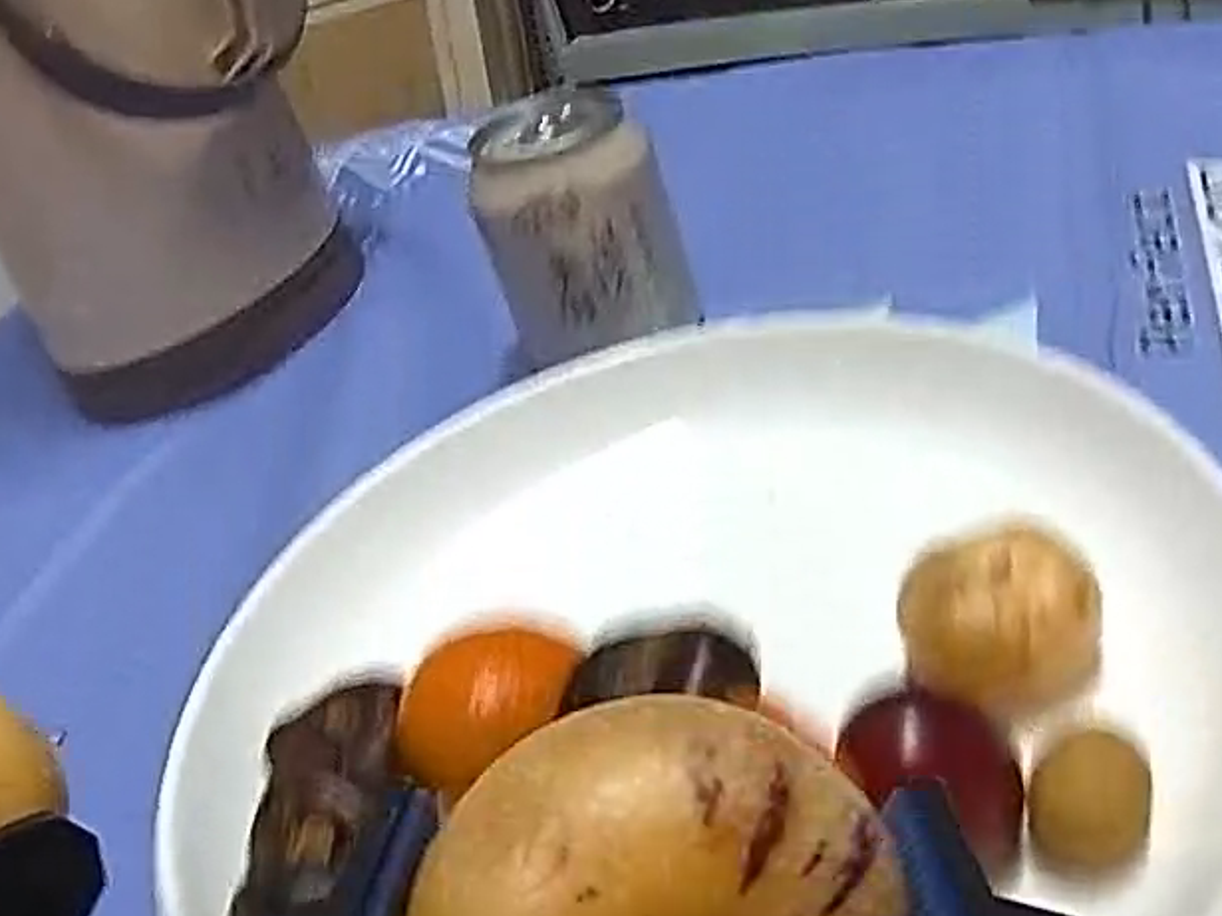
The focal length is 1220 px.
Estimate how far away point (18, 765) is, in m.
0.155
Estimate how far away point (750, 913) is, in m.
0.095
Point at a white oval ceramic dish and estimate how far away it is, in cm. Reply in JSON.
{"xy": [734, 469], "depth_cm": 34.7}
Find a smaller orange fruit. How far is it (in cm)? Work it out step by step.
Location: (491, 686)
Edges: (399, 758), (559, 630)
Apparent span = sqrt((559 - 399)^2 + (758 - 630)^2) = 205 px
Real span: about 4.5 cm
Depth = focal length * real span / apparent span = 1220 * 4.5 / 205 = 26.8 cm
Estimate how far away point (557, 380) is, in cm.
35.9
